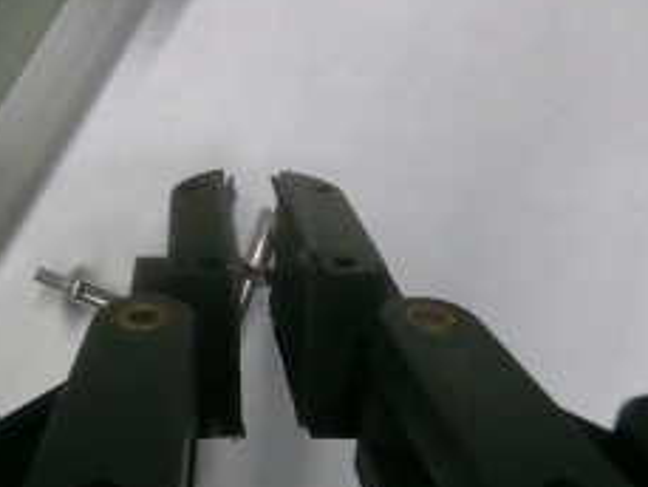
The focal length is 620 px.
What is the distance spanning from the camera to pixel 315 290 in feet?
0.277

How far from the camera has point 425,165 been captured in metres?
0.134

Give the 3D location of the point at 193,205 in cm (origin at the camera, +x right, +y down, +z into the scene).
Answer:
(-2.1, -0.6, 9.8)

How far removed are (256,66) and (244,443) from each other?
2.92 inches

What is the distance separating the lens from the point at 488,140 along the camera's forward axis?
14.0cm

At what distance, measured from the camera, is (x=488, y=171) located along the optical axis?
139mm

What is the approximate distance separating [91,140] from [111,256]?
0.023 metres

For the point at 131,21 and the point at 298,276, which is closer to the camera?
the point at 298,276

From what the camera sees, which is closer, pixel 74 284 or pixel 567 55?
pixel 74 284

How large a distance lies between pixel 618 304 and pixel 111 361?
0.379 feet

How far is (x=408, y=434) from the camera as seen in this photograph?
0.072 meters

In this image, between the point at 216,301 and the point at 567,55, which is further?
the point at 567,55

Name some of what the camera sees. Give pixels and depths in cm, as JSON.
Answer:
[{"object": "small screw", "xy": [258, 244], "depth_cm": 10.9}]

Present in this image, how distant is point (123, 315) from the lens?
0.250ft

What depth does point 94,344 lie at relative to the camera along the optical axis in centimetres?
7.0

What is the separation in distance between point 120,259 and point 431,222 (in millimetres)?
64

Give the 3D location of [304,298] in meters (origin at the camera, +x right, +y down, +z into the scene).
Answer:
(-0.003, 0.008, 0.088)

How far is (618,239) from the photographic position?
146 mm
